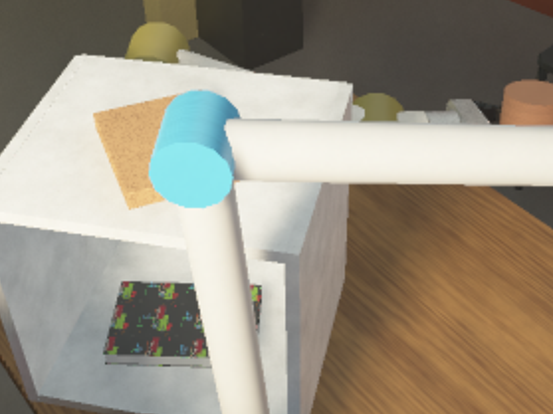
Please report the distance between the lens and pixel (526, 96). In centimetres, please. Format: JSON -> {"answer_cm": 128.7}
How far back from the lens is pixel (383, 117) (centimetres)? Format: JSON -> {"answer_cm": 125.9}
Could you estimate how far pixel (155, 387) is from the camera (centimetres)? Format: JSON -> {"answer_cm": 114.6}
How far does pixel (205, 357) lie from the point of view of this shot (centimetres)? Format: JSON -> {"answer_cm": 115.6}
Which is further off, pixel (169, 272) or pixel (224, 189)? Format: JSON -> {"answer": "pixel (169, 272)"}
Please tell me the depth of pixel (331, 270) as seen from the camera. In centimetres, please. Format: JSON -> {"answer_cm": 114.8}
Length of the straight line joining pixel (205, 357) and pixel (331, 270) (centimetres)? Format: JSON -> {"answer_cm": 20.1}
